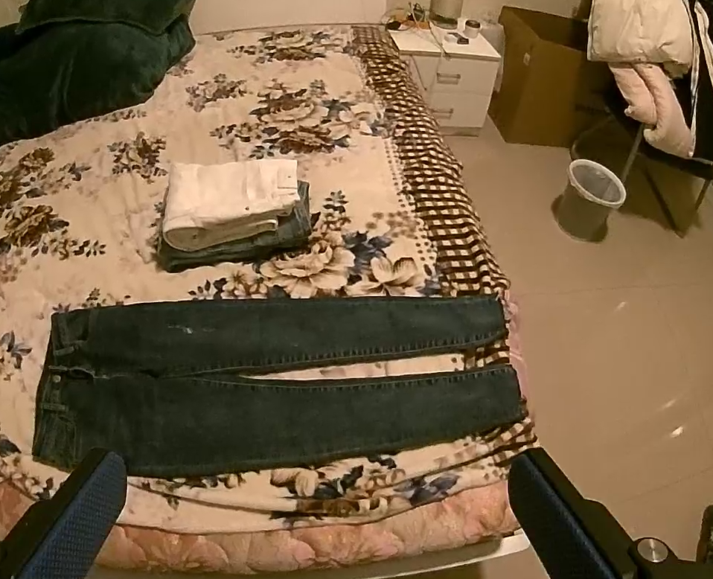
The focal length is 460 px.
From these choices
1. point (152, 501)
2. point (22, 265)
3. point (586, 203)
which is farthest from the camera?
point (586, 203)

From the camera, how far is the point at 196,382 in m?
0.722

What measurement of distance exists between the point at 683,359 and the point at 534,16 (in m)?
1.637

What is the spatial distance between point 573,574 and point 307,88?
1.393m

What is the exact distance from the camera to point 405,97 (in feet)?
4.196

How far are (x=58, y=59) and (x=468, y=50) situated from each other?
4.933 ft

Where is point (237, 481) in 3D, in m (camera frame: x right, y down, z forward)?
(-0.188, 0.305, 0.664)

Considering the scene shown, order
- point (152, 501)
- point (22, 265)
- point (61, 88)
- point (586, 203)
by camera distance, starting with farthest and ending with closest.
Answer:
point (586, 203) → point (61, 88) → point (22, 265) → point (152, 501)

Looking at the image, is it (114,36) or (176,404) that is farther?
(114,36)

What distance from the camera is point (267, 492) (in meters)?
0.658

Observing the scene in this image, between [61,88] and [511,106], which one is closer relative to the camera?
[61,88]

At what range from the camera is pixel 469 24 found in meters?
1.702

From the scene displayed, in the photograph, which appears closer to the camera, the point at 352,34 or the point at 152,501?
the point at 152,501

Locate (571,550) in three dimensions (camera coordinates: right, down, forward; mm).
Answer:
(54, 62, 89)

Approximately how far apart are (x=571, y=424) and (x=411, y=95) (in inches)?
43.02

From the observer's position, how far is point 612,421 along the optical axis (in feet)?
4.051

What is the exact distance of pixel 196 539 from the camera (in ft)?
1.997

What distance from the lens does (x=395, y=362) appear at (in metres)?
0.773

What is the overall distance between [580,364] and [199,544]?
1.242m

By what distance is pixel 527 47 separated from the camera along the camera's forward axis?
1638mm

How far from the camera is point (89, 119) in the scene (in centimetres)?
117.0

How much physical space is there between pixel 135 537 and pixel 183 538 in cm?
8.4

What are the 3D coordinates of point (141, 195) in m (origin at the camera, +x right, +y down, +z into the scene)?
(-0.503, -0.230, 0.981)
